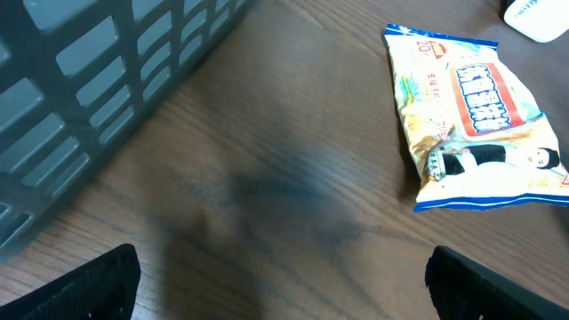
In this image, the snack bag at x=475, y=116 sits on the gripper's right.
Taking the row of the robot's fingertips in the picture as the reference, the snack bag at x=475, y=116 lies above it.
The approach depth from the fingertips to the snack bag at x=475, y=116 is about 17.0 centimeters.
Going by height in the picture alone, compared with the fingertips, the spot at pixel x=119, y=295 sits lower.
